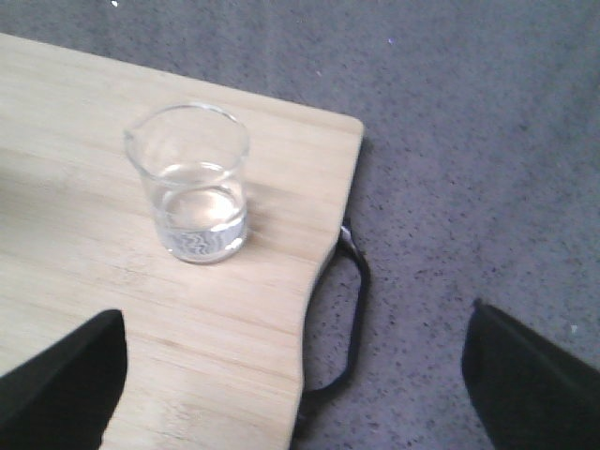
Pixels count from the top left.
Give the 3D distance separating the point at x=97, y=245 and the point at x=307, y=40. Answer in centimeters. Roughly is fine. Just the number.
25
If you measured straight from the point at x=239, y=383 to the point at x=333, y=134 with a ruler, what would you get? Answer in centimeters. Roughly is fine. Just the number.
16
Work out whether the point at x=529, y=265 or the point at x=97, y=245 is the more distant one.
point at x=529, y=265
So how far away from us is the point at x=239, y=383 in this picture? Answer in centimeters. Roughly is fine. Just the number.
19
